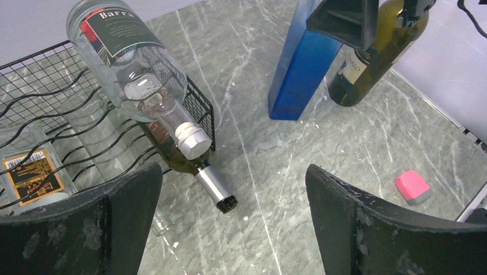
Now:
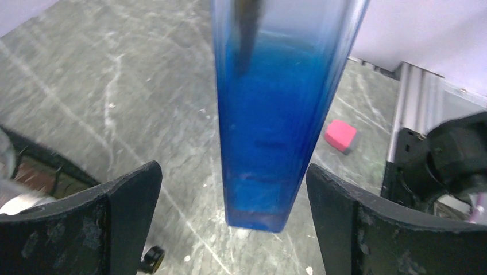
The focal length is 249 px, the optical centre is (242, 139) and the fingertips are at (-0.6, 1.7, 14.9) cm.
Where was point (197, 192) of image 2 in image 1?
[271, 175]
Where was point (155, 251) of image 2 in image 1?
[233, 199]
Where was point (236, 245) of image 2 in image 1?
[284, 228]
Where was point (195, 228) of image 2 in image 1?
[259, 200]
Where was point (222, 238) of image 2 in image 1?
[276, 217]
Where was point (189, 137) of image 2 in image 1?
[281, 131]
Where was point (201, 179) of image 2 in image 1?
[277, 167]
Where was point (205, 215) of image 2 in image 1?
[270, 195]
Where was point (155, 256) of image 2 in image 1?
[231, 202]
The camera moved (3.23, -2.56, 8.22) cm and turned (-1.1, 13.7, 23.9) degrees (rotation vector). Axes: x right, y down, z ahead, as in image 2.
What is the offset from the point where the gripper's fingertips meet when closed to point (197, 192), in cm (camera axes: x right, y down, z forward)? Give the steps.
In image 1: (271, 175)
Lens distortion: small
Without the rotation = (271, 175) rotated by (1.1, -13.7, -23.9) degrees = (224, 168)
Parallax in x = 224 - 197 = 27 px
Pixels from centre = 224 - 242 = -18 px
Depth = (focal length · move right - pixels from centre · move ahead) / parallax = (249 · 3.23 - (-18) · 8.22) / 27 = (804.27 - (-147.96)) / 27 = 952.23 / 27 = 35.3 cm
Right of the camera = (x - centre x) · depth / focal length = (197 - 242) · 35.3 / 249 = -6.4 cm
Down from the camera = (y - centre y) · depth / focal length = (192 - 139) · 35.3 / 249 = 7.5 cm
Offset = (right, down, depth) - fingertips = (-6.4, 7.5, 35.3) - (-0.6, 1.7, 14.9) = (-5.8, 5.8, 20.4) cm
If I closed now, would that point be between the fingertips? no
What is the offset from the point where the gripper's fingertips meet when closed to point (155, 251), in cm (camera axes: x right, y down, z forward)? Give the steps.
In image 1: (233, 199)
Lens distortion: small
Without the rotation = (233, 199) rotated by (1.1, -13.7, -23.9) degrees = (199, 206)
Parallax in y = 206 - 251 = -45 px
Pixels from centre = 206 - 139 = 67 px
Depth = (focal length · move down - pixels from centre · move ahead) / parallax = (249 · (-2.56) - 67 · 8.22) / (-45) = (-637.44 - 550.74) / (-45) = -1188.18 / (-45) = 26.4 cm
Right of the camera ≈ -9.3 cm
Down from the camera ≈ 12.1 cm
Offset = (right, down, depth) - fingertips = (-9.3, 12.1, 26.4) - (-0.6, 1.7, 14.9) = (-8.7, 10.4, 11.5) cm
If I closed now, would that point be between the fingertips? no
